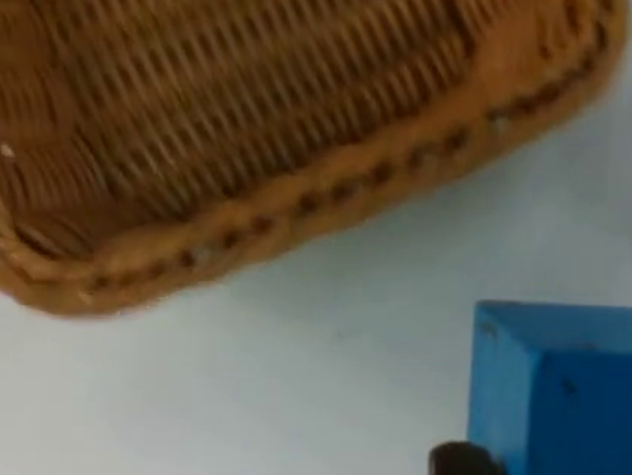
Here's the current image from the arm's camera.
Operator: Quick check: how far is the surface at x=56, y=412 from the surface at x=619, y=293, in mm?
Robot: About 188mm apart.
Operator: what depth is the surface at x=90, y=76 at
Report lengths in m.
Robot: The surface at x=90, y=76 sits about 0.302m away.
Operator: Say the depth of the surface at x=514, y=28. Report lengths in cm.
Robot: About 28.6cm.
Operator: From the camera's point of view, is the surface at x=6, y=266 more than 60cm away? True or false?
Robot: false
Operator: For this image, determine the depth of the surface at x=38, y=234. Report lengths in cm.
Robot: Somewhere near 24.8cm.
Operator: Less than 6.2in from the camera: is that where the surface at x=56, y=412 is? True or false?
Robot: false
